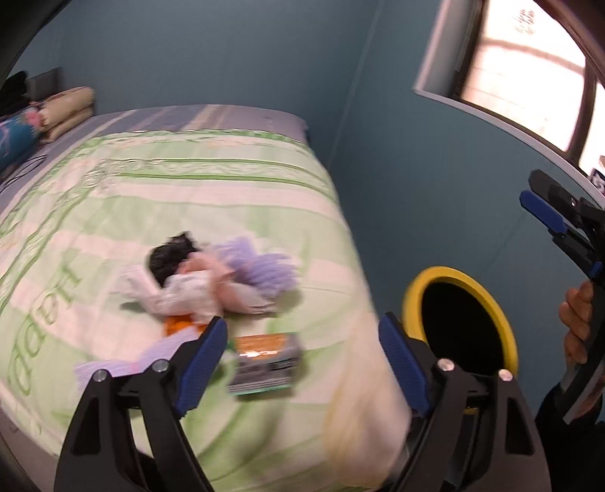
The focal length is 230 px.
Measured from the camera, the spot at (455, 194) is 55.4 centimeters away.
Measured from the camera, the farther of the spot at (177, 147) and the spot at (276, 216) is the spot at (177, 147).
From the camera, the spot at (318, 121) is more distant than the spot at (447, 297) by 109.8 centimeters.
